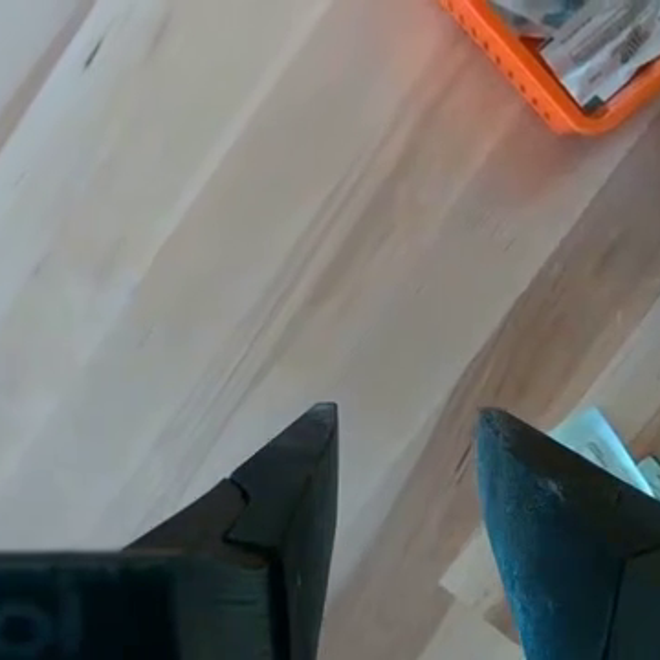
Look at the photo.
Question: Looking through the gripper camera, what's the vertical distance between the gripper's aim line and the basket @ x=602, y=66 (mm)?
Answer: Offset is 76 mm up.

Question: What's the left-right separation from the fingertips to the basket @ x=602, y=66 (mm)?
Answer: 84 mm right, more or less.

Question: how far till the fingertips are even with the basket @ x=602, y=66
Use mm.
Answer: 160 mm forward.

